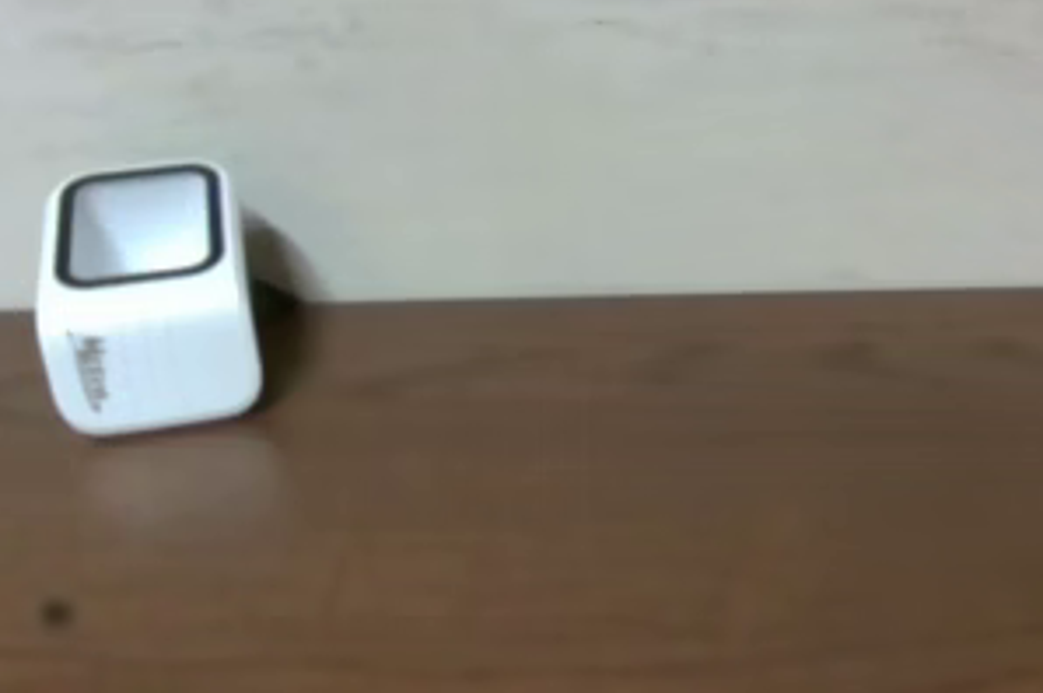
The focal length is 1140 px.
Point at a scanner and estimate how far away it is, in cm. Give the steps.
Position in the image: (148, 295)
Edges: (37, 312), (256, 288)
Apparent span = sqrt((256 - 37)^2 + (312 - 288)^2) = 220 px
True span ≈ 9.0 cm
Depth = focal length * true span / apparent span = 1140 * 9.0 / 220 = 46.6 cm
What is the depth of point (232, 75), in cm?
56.6
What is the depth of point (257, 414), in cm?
51.6
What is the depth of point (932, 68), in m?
0.556
